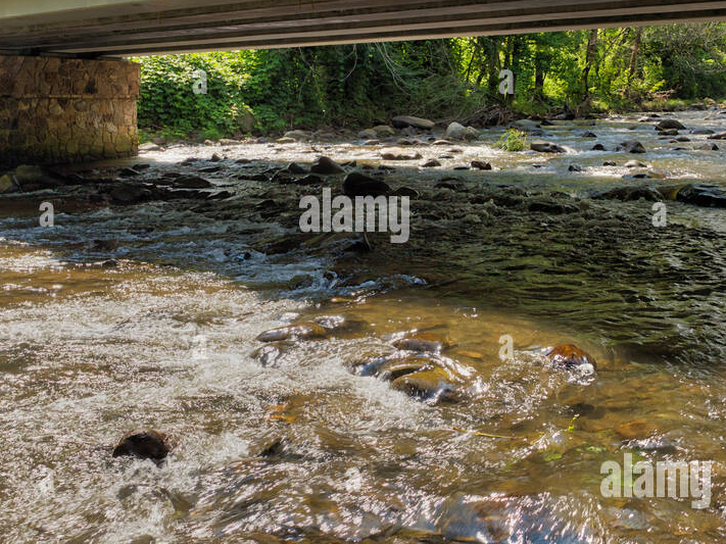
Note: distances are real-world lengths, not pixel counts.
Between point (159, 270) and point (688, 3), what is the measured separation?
8.62 metres

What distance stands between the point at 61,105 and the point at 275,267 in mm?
13914

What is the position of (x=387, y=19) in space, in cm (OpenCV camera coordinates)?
(43, -447, 1457)

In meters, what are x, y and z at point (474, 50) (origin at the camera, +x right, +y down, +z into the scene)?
(5.21, -10.40, 38.64)

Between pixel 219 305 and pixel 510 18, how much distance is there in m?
9.23

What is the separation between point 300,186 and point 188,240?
4975 millimetres

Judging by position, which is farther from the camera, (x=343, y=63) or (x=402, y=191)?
(x=343, y=63)

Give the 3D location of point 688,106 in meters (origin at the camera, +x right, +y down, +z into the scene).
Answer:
(16.30, -8.29, 41.37)

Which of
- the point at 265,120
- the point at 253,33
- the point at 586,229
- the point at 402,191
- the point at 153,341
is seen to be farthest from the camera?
the point at 265,120

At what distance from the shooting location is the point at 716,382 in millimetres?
5082

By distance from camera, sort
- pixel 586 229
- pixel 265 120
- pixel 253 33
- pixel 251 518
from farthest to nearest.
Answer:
1. pixel 265 120
2. pixel 253 33
3. pixel 586 229
4. pixel 251 518

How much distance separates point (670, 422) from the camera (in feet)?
14.7

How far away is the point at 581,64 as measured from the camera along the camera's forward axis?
133 ft

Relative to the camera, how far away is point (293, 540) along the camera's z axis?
11.0 ft

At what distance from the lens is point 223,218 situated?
12.1 meters

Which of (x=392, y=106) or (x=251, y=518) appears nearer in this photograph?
(x=251, y=518)

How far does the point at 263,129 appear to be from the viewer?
1130 inches

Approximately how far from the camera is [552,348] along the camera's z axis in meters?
5.64

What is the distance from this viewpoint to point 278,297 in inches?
291

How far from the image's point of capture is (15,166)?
1922 centimetres

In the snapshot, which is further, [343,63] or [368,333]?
[343,63]

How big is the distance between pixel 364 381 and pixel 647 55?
44.6 meters

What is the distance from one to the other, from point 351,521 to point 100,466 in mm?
1334
